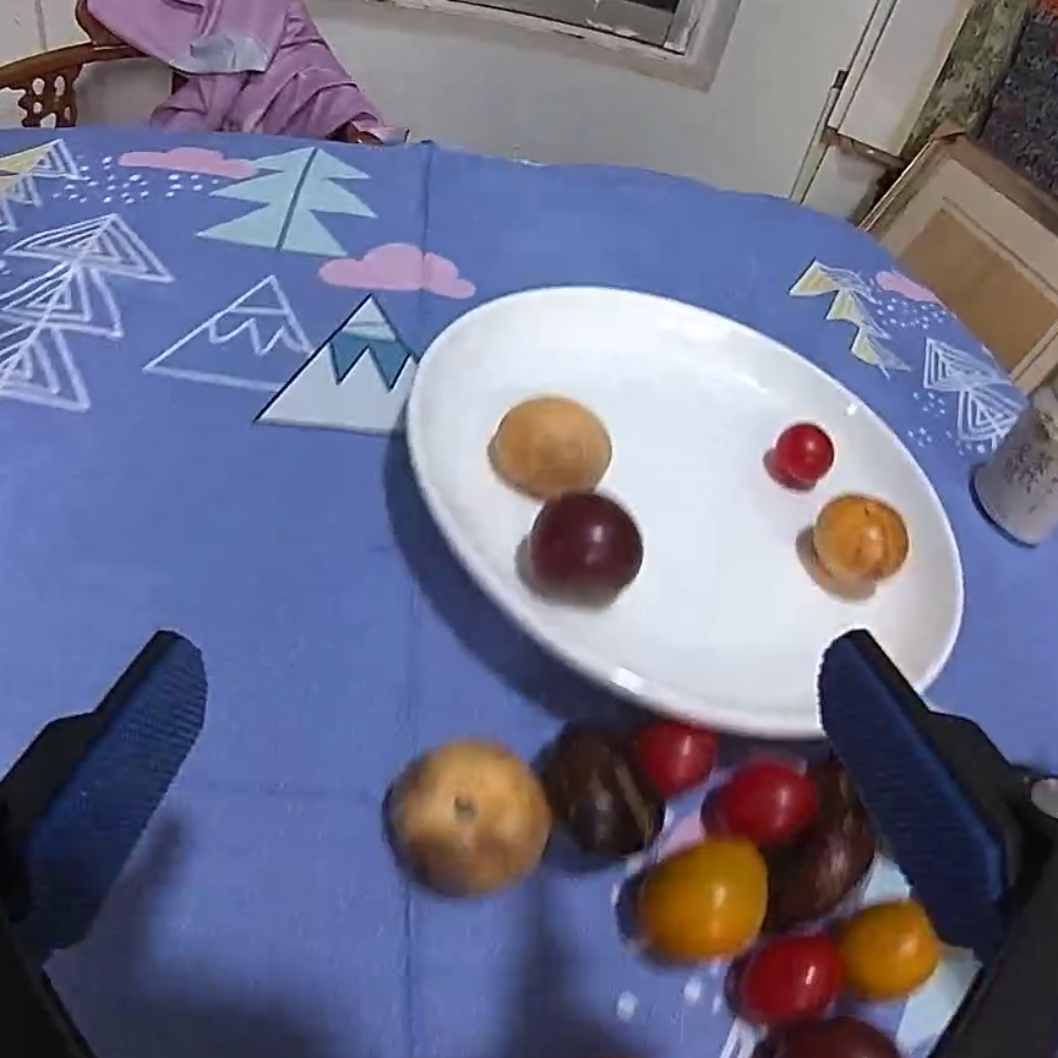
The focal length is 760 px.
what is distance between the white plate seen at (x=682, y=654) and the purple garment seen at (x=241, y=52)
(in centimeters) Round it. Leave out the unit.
96
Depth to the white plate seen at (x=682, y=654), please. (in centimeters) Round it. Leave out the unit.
26
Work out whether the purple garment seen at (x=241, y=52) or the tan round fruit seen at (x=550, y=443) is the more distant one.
purple garment
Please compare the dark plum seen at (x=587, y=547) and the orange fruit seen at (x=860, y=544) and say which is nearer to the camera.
dark plum
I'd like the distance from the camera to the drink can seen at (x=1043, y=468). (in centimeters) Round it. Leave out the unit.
36
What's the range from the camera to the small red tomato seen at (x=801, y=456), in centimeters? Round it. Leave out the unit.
34
